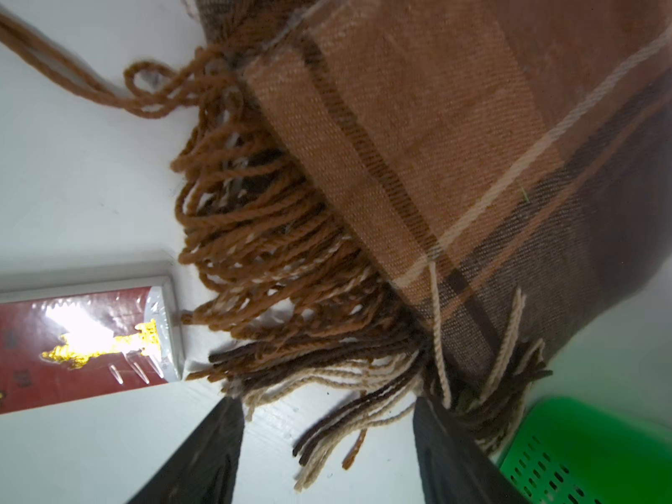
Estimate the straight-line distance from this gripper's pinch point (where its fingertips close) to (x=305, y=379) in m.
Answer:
0.079

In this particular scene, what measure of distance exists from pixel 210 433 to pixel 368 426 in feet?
0.484

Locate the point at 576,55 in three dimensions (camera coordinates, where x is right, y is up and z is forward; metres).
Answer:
(0.127, 0.098, 0.150)

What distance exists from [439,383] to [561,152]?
14.2 centimetres

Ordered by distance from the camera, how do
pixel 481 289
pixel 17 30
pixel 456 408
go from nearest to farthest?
1. pixel 17 30
2. pixel 481 289
3. pixel 456 408

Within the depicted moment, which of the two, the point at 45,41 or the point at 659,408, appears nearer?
the point at 45,41

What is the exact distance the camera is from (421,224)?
14.1cm

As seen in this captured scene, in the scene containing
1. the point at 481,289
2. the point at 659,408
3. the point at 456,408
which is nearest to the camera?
the point at 481,289

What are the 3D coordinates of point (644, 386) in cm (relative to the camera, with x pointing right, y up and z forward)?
(32.1, -13.0, 29.9)

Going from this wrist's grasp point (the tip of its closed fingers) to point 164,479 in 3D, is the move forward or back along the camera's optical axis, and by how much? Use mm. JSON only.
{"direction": "back", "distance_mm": 36}

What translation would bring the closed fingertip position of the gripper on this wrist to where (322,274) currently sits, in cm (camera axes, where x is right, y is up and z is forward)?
(-0.5, 3.9, 4.4)

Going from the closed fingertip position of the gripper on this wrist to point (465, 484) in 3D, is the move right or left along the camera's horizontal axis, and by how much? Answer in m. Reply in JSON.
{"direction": "right", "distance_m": 0.030}

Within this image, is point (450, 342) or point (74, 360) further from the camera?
point (450, 342)

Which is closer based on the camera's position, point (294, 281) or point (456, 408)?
point (294, 281)

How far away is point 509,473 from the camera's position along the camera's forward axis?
24.5 centimetres

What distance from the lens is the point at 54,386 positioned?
12.2cm

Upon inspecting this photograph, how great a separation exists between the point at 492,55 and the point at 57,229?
0.216 m

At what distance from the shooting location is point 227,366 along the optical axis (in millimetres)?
154

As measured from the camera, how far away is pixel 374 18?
11.4 cm

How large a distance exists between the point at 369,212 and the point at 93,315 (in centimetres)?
12.8

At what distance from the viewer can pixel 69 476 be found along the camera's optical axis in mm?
148

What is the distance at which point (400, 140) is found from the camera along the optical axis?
0.130 metres

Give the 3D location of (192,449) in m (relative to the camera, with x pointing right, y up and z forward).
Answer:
(-0.035, -0.045, 0.068)

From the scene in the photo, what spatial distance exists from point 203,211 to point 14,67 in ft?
0.284

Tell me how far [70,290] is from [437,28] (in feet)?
0.640

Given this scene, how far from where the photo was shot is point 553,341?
20.5 cm

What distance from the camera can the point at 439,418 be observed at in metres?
0.081
